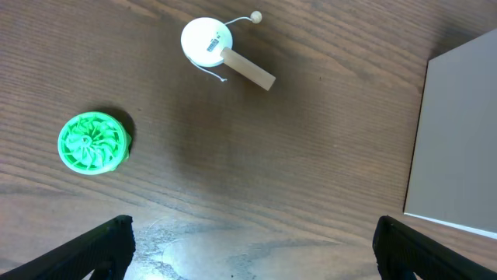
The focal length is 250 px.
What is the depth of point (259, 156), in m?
0.252
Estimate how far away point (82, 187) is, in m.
0.220
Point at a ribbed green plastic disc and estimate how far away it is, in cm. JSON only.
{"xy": [94, 137], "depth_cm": 20.6}
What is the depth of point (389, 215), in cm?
27.2
